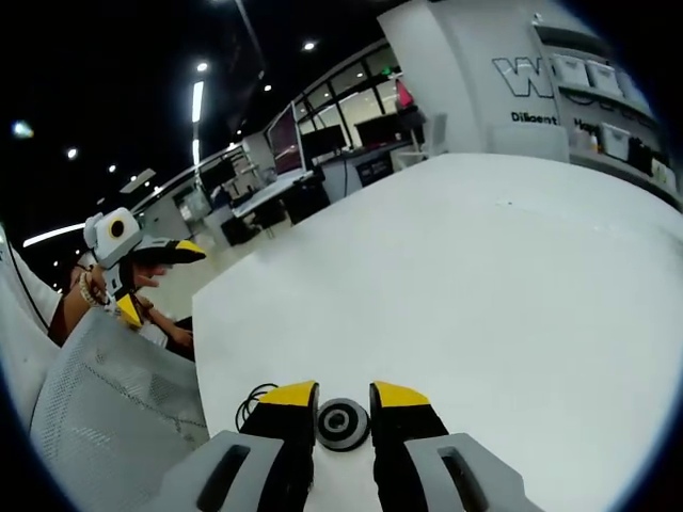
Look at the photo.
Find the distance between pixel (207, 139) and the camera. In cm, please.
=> ~361.6 cm
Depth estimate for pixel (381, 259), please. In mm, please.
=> ~332 mm
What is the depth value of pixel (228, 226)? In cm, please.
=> ~341.0 cm
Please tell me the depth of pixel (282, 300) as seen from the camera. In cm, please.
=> ~32.7 cm
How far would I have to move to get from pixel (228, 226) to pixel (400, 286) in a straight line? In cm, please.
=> ~380.9 cm
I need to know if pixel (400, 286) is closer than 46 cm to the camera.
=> yep
